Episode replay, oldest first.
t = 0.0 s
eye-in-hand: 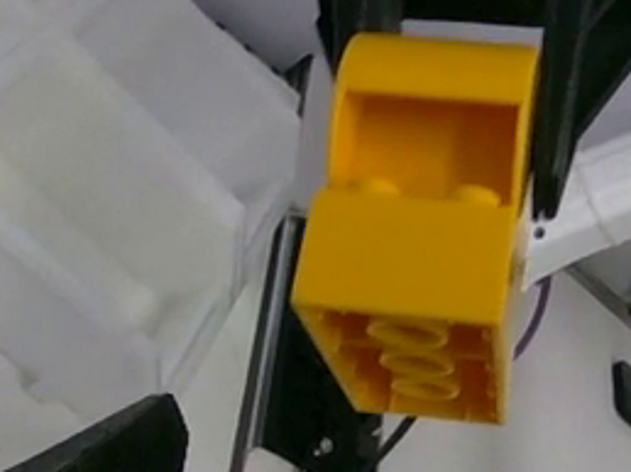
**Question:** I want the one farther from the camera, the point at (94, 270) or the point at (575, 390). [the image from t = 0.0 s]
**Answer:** point at (575, 390)

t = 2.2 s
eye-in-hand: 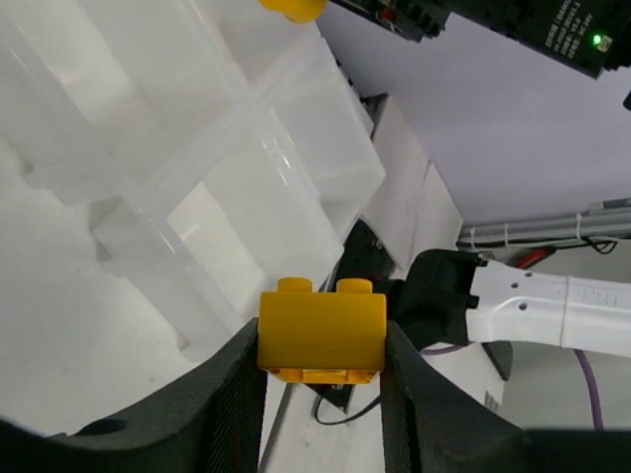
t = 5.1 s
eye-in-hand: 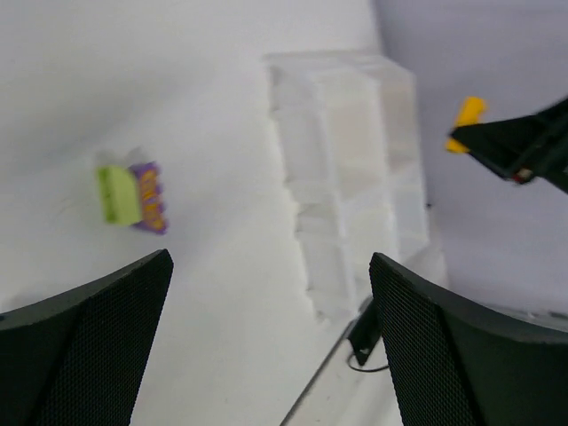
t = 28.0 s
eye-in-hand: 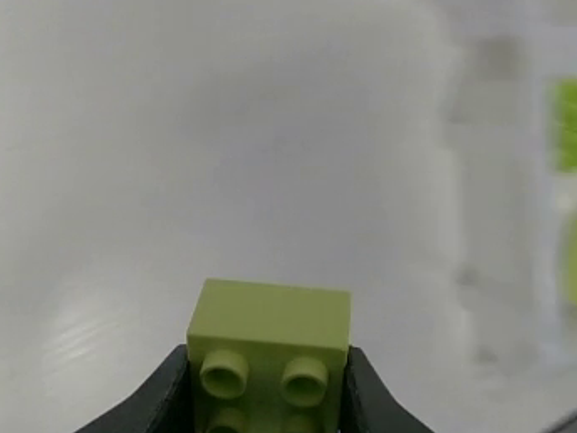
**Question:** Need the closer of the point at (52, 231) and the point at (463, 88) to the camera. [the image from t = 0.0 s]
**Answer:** point at (463, 88)

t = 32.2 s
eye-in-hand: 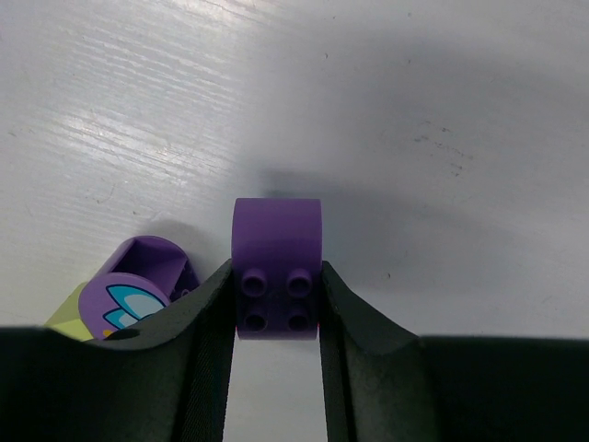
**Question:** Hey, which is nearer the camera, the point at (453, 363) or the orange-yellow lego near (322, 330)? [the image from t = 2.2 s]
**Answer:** orange-yellow lego near (322, 330)

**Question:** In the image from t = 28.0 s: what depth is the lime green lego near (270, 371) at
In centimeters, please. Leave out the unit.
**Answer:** 12.7

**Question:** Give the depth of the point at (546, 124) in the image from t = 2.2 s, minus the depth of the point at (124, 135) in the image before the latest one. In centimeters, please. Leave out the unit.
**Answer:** 34.7

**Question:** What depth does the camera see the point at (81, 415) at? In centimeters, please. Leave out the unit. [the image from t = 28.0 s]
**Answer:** 31.2

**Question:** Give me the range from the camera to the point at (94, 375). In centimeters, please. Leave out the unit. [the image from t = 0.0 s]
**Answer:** 48.1

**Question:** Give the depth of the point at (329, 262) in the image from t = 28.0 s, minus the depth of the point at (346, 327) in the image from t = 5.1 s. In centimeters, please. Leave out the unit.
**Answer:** -23.6

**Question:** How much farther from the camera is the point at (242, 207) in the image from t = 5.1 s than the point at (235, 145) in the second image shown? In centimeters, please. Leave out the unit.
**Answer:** 5.3

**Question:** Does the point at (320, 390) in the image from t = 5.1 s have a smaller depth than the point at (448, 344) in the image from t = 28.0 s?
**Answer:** no

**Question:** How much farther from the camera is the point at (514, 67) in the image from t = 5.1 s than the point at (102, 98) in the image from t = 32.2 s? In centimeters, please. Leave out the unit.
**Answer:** 40.4

